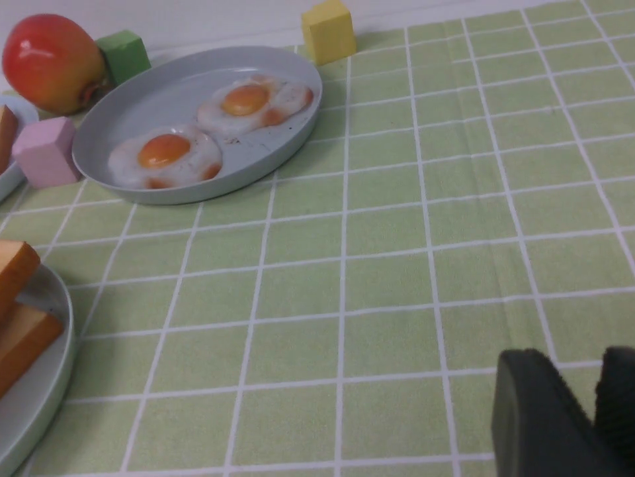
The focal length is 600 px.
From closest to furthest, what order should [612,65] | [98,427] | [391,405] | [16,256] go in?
[391,405] → [98,427] → [16,256] → [612,65]

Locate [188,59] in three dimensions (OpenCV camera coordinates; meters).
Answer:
(-0.109, -0.151, 0.515)

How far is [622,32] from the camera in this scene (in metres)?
0.446

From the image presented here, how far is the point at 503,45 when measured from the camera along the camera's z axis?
467 mm

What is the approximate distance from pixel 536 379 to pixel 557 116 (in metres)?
0.336

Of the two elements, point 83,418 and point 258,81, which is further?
point 258,81

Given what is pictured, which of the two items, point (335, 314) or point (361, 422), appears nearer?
point (361, 422)

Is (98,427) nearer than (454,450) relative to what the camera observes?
No

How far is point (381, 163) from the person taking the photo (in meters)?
0.391

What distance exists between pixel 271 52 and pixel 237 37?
0.316 ft

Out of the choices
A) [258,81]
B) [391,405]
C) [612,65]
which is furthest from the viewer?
[258,81]

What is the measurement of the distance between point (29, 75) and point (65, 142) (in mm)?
87

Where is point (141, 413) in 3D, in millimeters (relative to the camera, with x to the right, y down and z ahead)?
(-84, 84, 288)

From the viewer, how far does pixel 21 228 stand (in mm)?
417

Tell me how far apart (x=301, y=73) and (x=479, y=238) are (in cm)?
22.3

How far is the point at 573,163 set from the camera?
1.160ft

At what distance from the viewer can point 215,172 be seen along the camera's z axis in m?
0.413

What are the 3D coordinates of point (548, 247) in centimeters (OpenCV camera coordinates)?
(12.0, 0.5, 31.1)

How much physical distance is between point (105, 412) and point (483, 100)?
0.310 meters

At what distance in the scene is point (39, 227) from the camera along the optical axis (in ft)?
1.354

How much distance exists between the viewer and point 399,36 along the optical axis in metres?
0.513

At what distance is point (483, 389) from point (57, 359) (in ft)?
0.710

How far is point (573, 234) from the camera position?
1.029 feet
